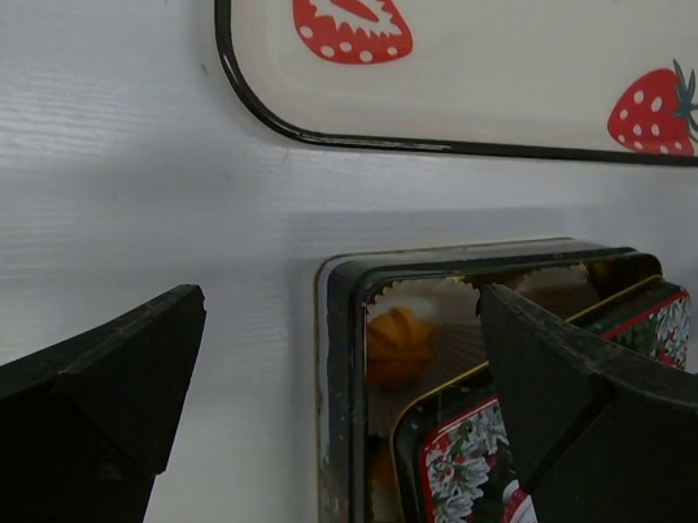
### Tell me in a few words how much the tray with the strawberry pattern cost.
Can't tell from the photo.

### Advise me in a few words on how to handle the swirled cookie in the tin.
Grip it gently to avoid crumbling.

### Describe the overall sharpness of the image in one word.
Soft

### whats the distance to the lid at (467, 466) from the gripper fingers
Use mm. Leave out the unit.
95

